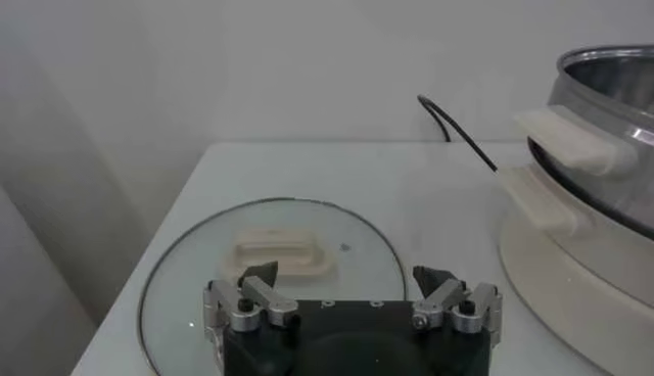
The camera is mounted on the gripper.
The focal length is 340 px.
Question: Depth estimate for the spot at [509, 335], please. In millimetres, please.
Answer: around 322 millimetres

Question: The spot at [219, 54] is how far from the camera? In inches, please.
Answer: around 21.4 inches

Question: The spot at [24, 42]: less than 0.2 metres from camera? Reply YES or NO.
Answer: NO

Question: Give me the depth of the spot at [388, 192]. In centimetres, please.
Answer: around 50.8 centimetres

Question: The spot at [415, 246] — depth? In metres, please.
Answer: around 0.419 metres

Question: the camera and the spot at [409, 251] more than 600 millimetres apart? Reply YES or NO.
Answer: NO

